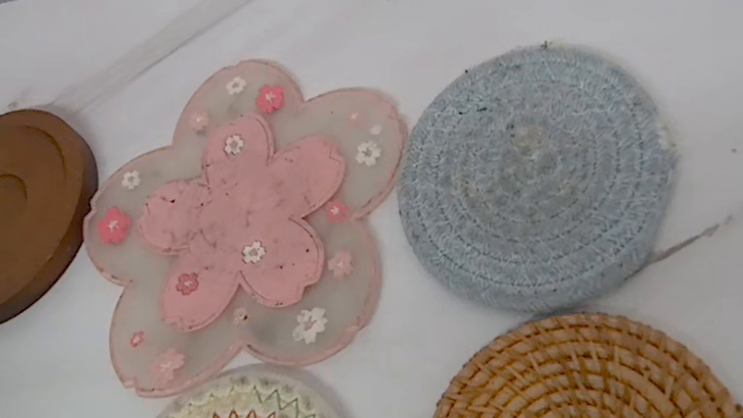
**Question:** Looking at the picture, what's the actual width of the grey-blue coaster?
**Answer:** 10.3 centimetres

